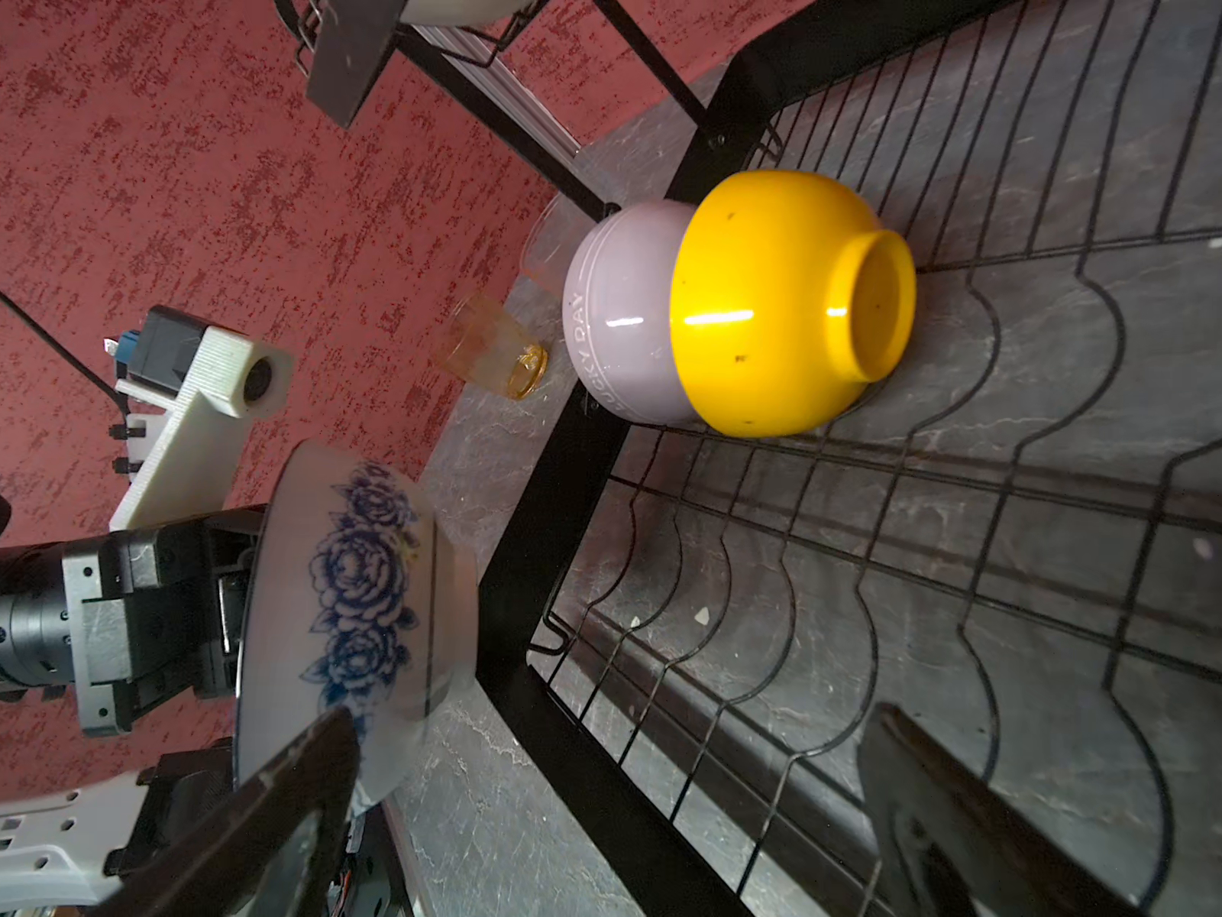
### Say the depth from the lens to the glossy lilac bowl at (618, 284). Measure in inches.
10 inches

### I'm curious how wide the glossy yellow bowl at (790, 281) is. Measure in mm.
97 millimetres

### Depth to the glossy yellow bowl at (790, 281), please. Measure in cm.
18 centimetres

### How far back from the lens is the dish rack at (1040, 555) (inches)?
7 inches

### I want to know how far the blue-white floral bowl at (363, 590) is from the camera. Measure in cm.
13 centimetres

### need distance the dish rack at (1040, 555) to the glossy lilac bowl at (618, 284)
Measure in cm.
19 centimetres

